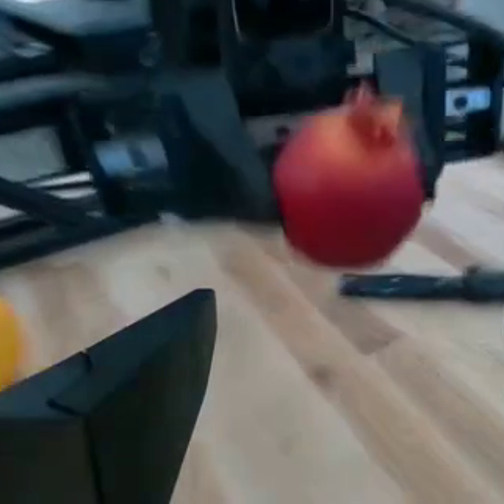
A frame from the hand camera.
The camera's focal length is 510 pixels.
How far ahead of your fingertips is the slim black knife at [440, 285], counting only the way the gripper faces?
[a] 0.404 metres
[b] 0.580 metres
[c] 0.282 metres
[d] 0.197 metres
[c]
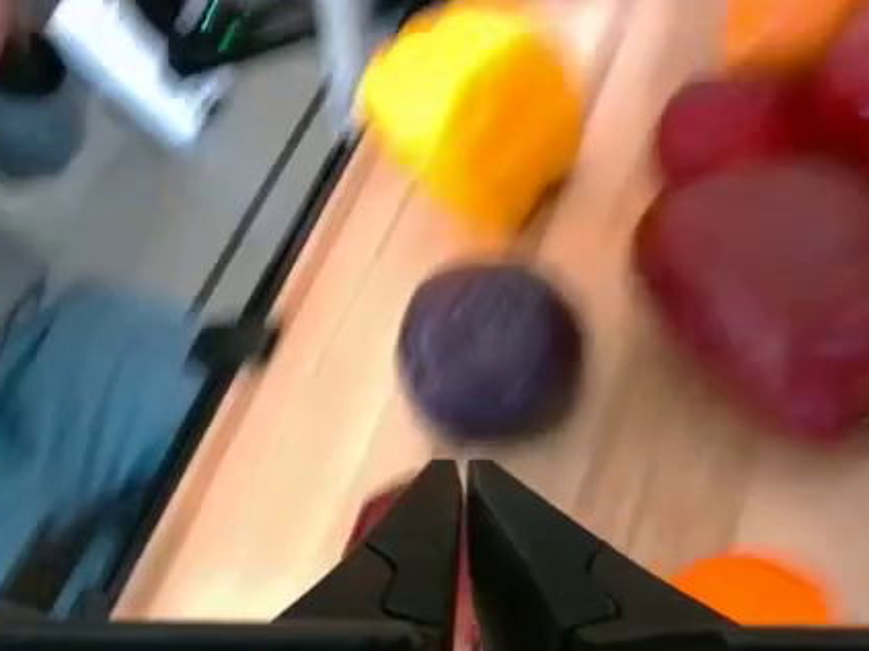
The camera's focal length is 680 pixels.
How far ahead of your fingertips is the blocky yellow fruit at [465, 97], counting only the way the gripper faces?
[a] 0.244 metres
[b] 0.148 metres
[b]
